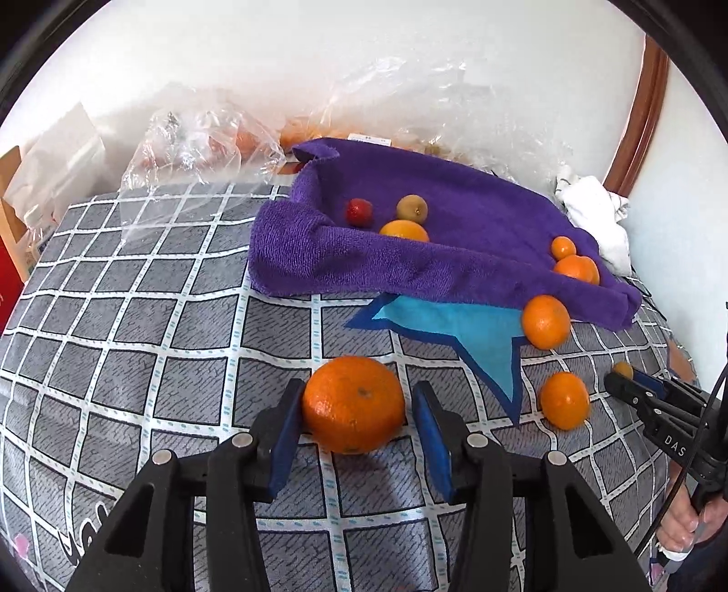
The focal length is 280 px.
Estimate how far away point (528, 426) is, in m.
0.128
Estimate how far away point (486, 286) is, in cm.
17.1
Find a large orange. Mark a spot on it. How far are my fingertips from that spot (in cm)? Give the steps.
Where the fingertips would meet: at (359, 389), depth ≈ 13.1 cm
Large orange: at (354, 405), depth ≈ 9.6 cm
Forward = object depth − fingertip depth = 9.6 − 13.1 = -3.5 cm
Right of the fingertips ≈ -0.2 cm
Down from the fingertips ≈ -0.3 cm
Distance = √(forward² + right² + down²) = √((-3.5)² + (-0.2)² + (-0.3)²) = 3.5 cm
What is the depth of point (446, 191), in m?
0.300
